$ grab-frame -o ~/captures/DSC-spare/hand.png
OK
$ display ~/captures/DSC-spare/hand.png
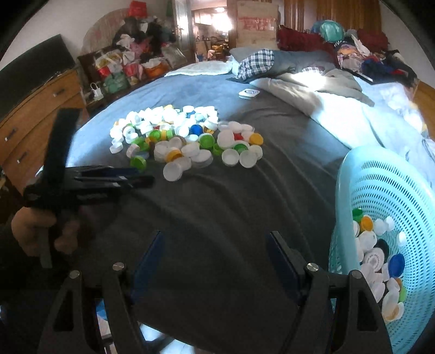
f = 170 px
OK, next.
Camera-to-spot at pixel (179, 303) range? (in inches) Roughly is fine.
Approximately 6 inches.
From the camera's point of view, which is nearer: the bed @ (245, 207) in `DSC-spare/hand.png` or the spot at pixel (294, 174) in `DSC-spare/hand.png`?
Looks like the bed @ (245, 207) in `DSC-spare/hand.png`.
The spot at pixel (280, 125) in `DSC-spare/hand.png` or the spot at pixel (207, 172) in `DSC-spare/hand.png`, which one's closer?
The spot at pixel (207, 172) in `DSC-spare/hand.png` is in front.
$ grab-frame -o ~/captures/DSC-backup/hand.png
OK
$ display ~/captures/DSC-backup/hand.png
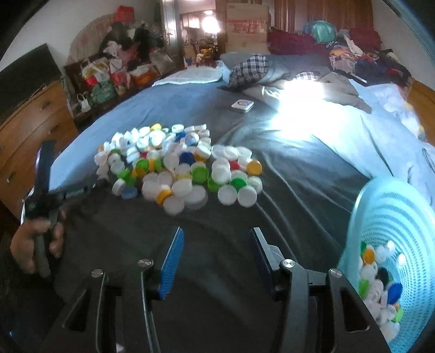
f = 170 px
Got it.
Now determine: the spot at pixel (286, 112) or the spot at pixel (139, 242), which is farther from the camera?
The spot at pixel (286, 112) is more distant.
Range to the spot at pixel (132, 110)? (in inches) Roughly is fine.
Roughly 22 inches from the viewpoint.
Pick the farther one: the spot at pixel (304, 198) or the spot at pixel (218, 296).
It would be the spot at pixel (304, 198).
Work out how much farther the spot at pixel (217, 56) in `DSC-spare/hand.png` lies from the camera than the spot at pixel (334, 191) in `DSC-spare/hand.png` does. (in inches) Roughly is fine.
Something like 110 inches.
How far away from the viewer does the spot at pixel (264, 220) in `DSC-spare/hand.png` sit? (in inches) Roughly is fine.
It's 9 inches away.
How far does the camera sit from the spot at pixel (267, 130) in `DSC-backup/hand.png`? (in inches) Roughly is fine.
I'd say 17 inches.
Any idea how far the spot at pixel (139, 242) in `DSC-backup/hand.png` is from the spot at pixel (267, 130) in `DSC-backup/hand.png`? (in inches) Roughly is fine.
approx 16 inches
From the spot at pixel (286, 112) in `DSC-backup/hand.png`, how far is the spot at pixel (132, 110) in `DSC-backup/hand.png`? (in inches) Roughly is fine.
Roughly 23 inches.
